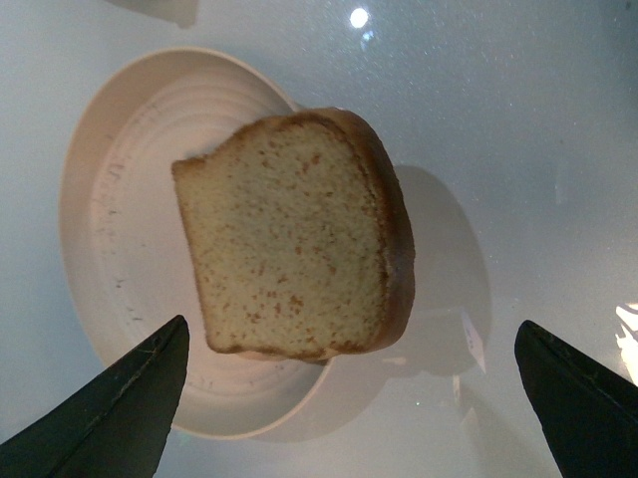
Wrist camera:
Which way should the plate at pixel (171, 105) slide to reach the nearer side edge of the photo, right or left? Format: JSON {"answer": "left"}
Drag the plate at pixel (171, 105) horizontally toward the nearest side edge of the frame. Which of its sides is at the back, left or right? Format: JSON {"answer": "right"}
